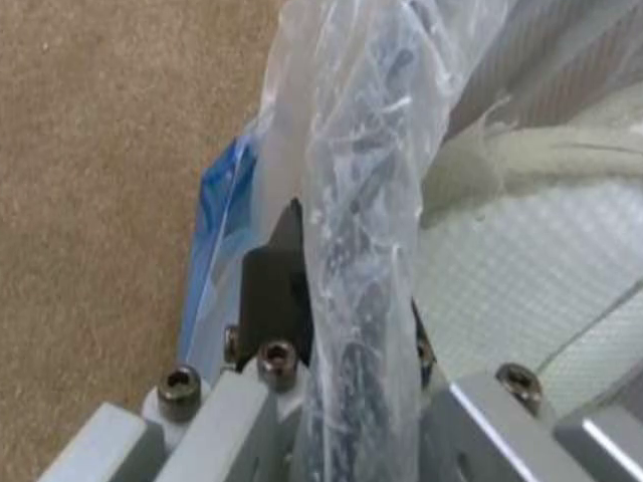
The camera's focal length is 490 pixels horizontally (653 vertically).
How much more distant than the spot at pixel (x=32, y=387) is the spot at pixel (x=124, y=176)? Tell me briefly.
I'd say 5.9 cm.
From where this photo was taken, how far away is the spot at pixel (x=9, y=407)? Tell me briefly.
30.6 cm.
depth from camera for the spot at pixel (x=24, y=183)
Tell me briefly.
About 34.1 cm.
